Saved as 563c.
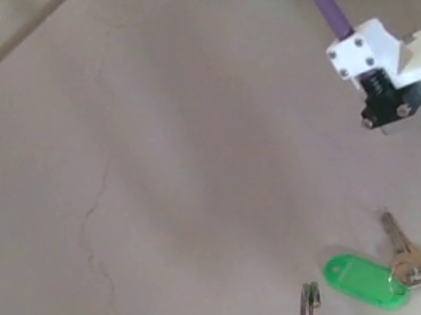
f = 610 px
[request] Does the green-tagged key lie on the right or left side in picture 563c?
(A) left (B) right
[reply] B
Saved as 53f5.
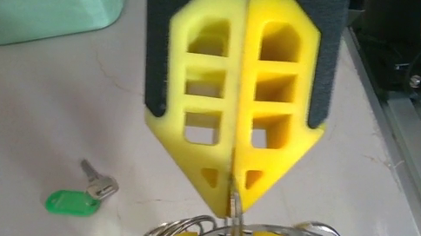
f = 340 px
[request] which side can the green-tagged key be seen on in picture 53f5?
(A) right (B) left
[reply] B
